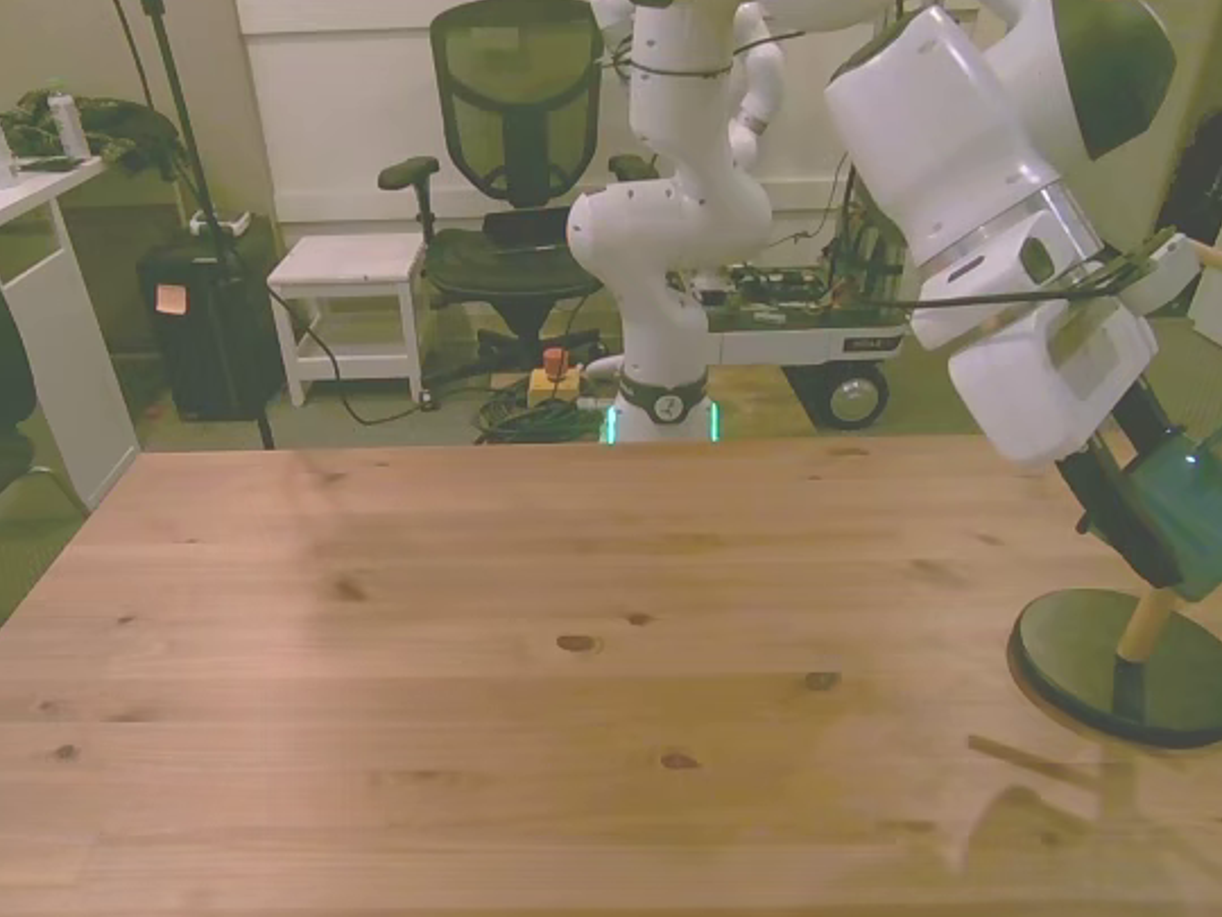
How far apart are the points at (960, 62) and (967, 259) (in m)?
0.106
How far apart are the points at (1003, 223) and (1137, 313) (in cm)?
14.9
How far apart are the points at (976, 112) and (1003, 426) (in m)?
0.174
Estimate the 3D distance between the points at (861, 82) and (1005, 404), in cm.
20.3
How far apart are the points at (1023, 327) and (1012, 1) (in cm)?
27.2
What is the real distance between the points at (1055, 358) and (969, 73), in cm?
16.4
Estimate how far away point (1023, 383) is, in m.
0.455
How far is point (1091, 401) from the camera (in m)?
0.476
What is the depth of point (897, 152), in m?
0.506
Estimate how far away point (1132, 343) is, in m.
0.540
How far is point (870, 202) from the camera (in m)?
0.581
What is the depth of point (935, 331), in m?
0.486
